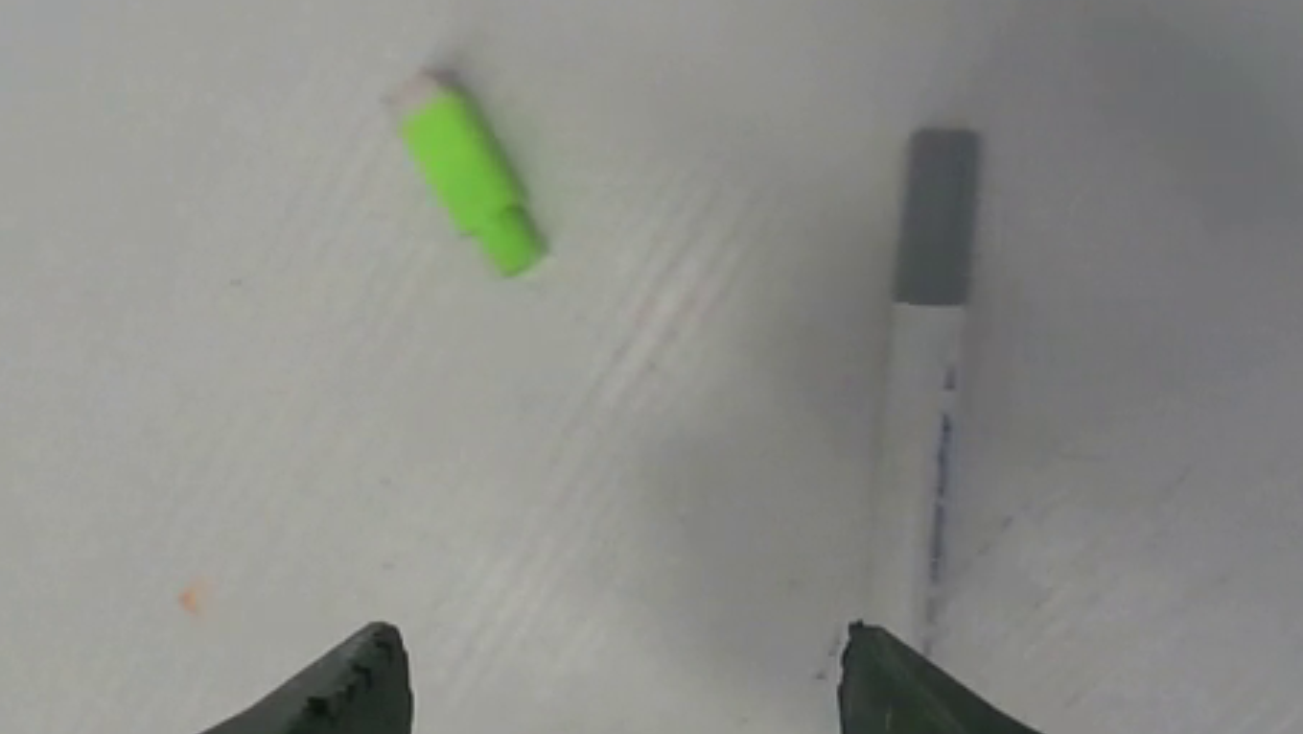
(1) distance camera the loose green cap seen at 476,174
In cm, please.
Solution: 21.2 centimeters.
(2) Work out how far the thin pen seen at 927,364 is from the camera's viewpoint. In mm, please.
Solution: 209 millimeters.
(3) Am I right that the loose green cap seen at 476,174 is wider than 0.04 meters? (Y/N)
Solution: N.
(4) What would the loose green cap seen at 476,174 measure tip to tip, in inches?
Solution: 1.8 inches.
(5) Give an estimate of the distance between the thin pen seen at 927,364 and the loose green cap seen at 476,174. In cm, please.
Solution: 9.2 centimeters.
